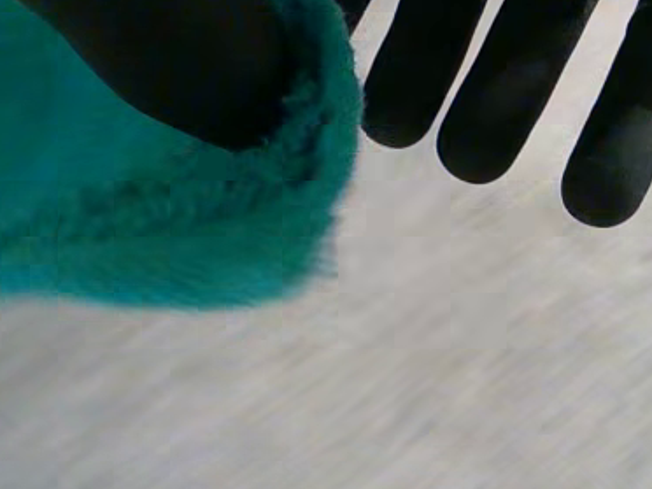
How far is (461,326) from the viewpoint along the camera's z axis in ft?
1.392

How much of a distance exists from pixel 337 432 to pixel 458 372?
84mm

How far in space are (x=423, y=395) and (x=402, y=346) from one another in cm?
3.3

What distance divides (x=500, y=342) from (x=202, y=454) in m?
0.199

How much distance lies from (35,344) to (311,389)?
0.178 m

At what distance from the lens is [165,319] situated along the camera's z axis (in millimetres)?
466

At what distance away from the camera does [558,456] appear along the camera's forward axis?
41.1 centimetres

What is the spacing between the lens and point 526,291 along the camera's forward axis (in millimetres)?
418

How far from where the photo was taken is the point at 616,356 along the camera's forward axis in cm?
40.9

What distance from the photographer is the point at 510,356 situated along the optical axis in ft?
1.372

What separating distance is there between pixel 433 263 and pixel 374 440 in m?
0.115

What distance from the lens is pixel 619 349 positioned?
40.9cm

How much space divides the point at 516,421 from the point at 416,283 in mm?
103

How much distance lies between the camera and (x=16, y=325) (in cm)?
46.3

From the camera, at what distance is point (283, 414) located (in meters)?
0.449

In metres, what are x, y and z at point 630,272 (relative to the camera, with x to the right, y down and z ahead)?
(0.188, 0.018, 0.413)

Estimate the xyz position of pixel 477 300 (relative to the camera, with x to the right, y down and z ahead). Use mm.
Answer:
(94, 34, 424)

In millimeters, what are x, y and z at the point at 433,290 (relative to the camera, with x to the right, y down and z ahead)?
(67, 28, 427)
